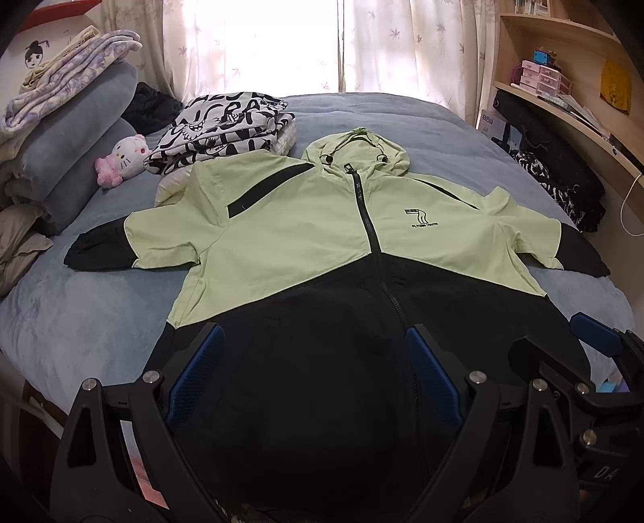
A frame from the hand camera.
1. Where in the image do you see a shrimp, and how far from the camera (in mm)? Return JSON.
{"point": null, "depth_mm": null}
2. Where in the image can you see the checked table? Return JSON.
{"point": null}
3. depth from camera for the folded black-and-white cartoon print cloth
Give it in mm. Return JSON.
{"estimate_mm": 506}
